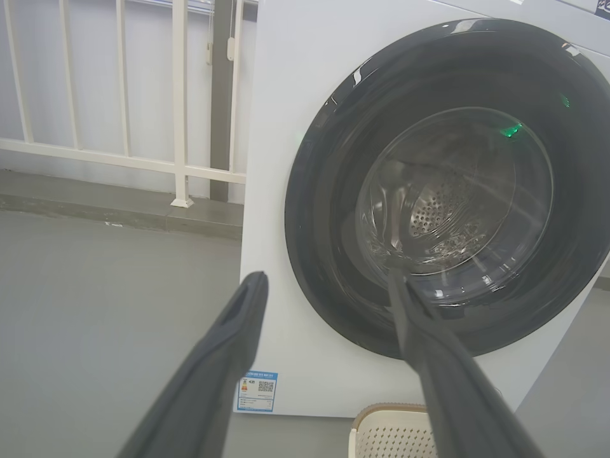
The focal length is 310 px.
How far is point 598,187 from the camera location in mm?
373

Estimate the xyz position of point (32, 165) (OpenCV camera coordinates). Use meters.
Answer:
(-1.019, -0.240, 1.233)

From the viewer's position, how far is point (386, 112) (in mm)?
344

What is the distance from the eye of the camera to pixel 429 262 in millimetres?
484

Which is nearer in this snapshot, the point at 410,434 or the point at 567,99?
the point at 567,99

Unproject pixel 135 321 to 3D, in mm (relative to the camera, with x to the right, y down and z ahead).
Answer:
(-390, 214, 764)

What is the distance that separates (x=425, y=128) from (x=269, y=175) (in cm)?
20.1

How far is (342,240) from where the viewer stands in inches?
16.41

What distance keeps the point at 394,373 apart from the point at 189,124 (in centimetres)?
103.1

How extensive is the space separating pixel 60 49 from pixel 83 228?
568 mm

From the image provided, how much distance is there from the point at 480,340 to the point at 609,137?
33.0 centimetres

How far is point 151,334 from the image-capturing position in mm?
737

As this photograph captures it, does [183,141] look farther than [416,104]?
Yes

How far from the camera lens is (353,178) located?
1.271 feet

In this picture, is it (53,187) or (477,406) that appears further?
(53,187)

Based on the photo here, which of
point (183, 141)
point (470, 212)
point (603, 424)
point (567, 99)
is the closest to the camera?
point (567, 99)

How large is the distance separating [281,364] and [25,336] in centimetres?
56.5

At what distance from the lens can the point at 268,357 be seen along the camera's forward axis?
513mm

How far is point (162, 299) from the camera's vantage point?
0.843 m

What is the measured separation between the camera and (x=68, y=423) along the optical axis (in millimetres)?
538

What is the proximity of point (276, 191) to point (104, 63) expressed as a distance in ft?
3.277

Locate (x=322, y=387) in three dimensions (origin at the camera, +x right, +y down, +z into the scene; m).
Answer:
(0.031, 0.275, 0.547)

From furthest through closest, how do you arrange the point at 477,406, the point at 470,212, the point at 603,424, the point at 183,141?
the point at 183,141, the point at 603,424, the point at 470,212, the point at 477,406
